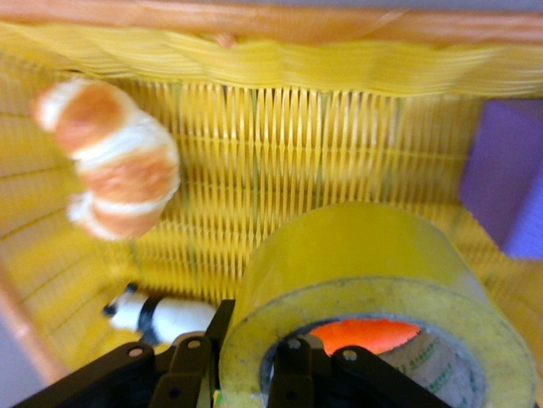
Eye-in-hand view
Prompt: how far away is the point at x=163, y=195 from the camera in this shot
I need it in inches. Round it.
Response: Depth: 7 in.

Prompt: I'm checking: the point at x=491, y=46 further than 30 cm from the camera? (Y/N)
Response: N.

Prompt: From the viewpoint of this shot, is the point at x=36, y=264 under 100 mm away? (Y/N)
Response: N.

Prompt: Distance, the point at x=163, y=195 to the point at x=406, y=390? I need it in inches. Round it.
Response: Looks like 6 in.

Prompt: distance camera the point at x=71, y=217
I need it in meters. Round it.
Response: About 0.22 m.

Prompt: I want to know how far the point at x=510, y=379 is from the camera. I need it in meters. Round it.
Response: Roughly 0.10 m.

